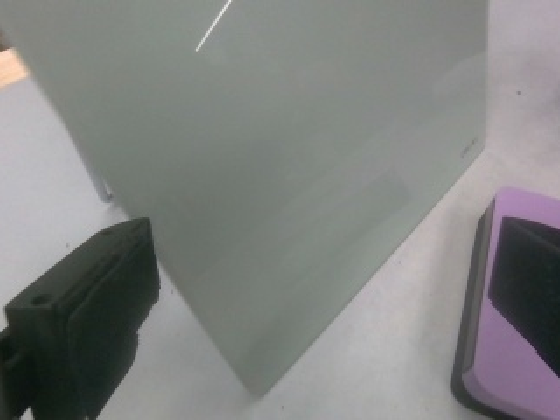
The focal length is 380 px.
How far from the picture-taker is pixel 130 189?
8.8 cm

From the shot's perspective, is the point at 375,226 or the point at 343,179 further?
the point at 375,226

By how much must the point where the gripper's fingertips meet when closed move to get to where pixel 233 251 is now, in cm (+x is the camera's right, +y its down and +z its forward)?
(-2.7, 0.6, 1.5)

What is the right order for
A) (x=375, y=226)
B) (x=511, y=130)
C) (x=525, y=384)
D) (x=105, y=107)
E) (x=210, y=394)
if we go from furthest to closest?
1. (x=511, y=130)
2. (x=375, y=226)
3. (x=210, y=394)
4. (x=525, y=384)
5. (x=105, y=107)

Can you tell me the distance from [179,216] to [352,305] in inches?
4.38

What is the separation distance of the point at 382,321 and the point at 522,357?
0.193 ft

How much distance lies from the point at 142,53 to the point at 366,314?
0.15 metres

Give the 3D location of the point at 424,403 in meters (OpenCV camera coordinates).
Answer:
(0.062, 0.083, 0.161)

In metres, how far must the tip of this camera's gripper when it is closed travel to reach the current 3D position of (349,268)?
0.07

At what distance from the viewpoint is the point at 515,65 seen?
31.8 centimetres

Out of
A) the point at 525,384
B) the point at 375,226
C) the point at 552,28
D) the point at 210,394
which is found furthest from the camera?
the point at 552,28

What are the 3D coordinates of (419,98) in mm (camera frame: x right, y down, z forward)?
(67, -53, 180)

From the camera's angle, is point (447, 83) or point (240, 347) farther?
point (447, 83)

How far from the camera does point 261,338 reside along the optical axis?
152mm

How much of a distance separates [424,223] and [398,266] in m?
0.04

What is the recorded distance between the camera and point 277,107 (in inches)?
4.90

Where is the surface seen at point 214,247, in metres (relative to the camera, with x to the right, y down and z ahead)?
(-0.021, 0.012, 0.123)

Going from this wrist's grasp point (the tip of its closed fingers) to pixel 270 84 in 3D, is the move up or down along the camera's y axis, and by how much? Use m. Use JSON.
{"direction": "up", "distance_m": 0.047}

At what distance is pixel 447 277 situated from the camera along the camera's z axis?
197mm

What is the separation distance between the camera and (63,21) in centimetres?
8.0

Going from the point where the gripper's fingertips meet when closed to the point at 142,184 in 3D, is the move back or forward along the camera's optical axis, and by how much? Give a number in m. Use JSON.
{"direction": "back", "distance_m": 0.020}

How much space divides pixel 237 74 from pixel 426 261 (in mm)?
146

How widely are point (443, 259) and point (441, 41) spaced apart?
111mm

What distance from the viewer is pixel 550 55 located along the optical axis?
32.8cm

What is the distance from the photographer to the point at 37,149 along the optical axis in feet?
0.85

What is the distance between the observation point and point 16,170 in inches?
9.72
